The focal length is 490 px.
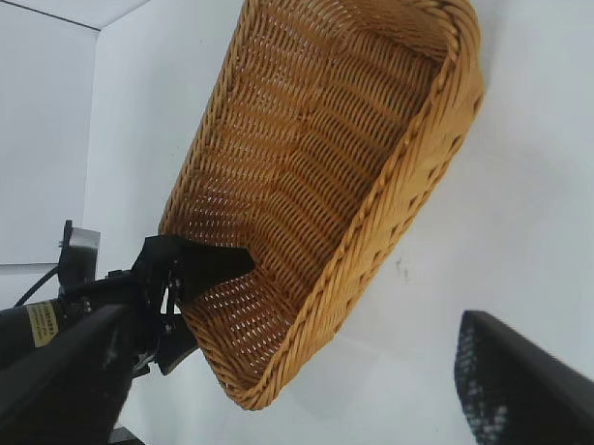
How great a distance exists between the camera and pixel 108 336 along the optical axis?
106 mm

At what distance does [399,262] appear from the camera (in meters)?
0.344

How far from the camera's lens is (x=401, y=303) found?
34.0 centimetres

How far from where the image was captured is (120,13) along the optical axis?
2.343ft

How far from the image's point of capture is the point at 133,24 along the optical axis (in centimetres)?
67.0

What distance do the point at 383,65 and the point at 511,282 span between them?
175 millimetres

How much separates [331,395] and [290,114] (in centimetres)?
22.4

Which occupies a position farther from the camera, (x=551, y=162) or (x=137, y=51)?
(x=137, y=51)

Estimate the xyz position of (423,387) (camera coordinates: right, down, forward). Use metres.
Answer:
(0.082, 0.107, 0.325)

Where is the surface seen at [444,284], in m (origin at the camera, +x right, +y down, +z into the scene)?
(0.094, 0.040, 0.319)

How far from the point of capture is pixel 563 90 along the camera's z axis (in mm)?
279

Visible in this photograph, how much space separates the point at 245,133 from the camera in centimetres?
40.1

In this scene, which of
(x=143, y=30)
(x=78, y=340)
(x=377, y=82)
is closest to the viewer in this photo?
(x=78, y=340)

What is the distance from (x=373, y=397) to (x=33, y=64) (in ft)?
2.243

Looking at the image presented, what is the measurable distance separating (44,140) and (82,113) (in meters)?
0.072

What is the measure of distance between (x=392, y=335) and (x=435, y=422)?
59mm

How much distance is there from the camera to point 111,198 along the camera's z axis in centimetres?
67.8

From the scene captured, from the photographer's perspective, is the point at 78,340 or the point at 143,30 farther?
the point at 143,30

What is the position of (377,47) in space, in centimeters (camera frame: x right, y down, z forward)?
(5.9, -12.8, 36.3)

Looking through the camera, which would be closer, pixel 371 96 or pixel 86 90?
pixel 371 96

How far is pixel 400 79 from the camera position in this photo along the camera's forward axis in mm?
347

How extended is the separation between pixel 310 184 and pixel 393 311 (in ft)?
0.400

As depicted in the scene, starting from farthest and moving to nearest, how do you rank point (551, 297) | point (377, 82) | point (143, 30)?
point (143, 30) → point (377, 82) → point (551, 297)
